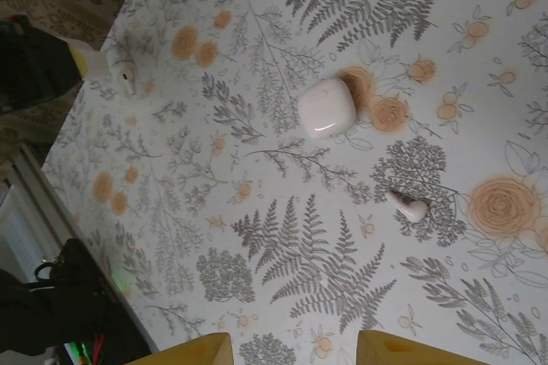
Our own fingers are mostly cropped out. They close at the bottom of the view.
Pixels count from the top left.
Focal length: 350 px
Q: The earbud located at column 412, row 209 sideways from the fingers: how far? Answer in meters. A rough figure will do.
A: 0.09 to the right
Q: How much further along its pointing direction must the tool tip go to reach the level of the earbud located at column 412, row 209? Answer in meters. A rough figure will do. Leave out the unit.
A: 0.16
